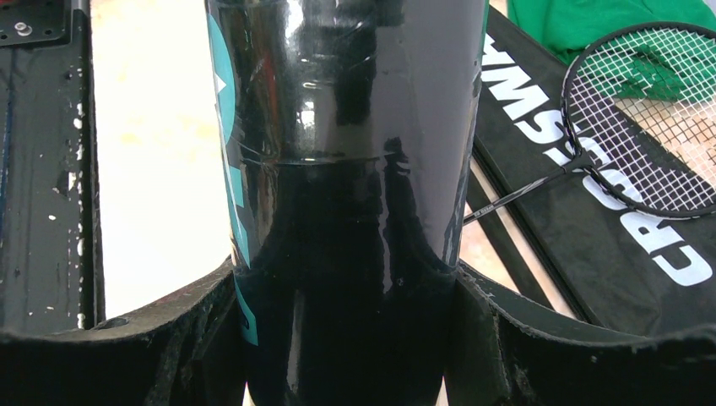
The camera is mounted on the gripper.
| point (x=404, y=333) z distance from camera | 9.0 centimetres |
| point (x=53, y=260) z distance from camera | 30.3 centimetres |
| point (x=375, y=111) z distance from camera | 7.0 centimetres |
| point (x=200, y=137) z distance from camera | 35.4 centimetres |
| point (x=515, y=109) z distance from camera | 38.5 centimetres |
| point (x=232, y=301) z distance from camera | 10.6 centimetres |
